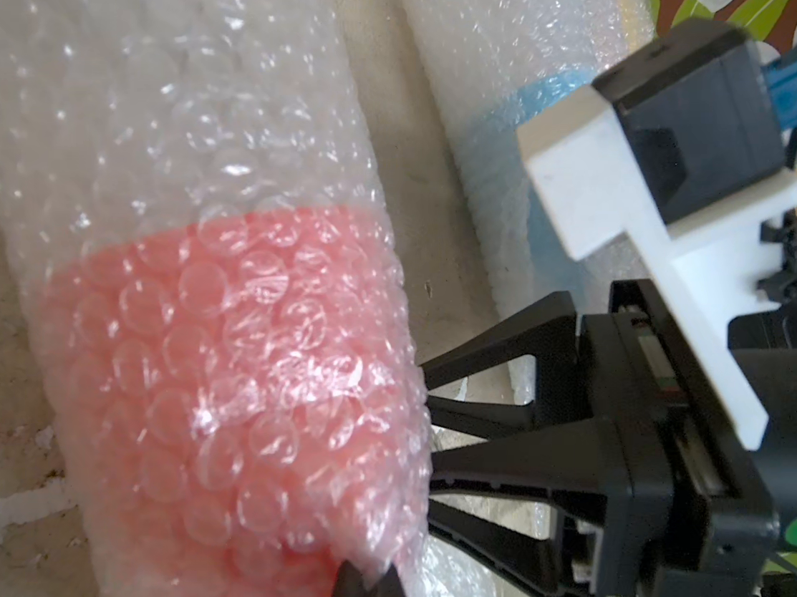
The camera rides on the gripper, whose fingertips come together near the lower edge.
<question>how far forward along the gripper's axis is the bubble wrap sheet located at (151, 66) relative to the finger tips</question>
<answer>Something like 0.039 m.</answer>
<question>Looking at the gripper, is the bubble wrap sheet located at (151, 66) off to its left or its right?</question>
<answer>That's left.</answer>
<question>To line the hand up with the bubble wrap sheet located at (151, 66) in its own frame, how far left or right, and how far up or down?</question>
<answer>It's 0.040 m left and 0.087 m up.</answer>
